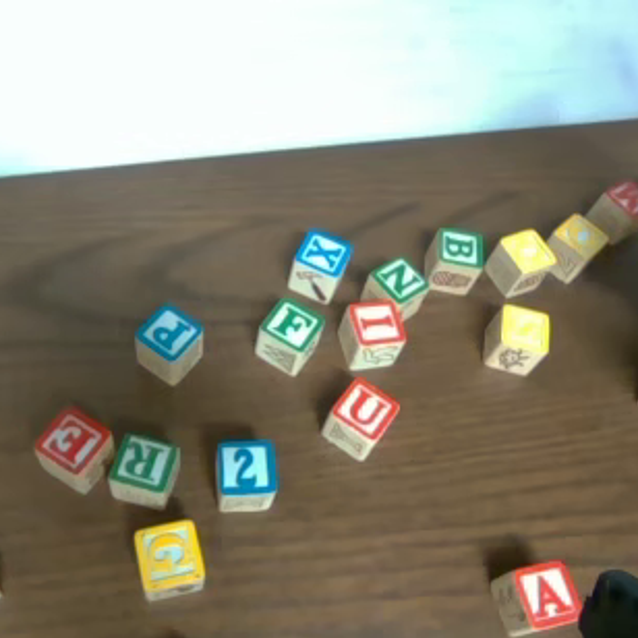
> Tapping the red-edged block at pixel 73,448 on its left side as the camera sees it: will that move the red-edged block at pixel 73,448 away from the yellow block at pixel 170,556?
no
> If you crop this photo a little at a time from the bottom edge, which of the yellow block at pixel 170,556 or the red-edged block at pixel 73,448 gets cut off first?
the yellow block
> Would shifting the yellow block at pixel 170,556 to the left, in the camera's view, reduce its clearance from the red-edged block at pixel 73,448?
yes
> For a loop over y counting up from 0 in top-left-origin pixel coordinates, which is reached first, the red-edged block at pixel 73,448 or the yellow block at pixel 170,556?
the red-edged block
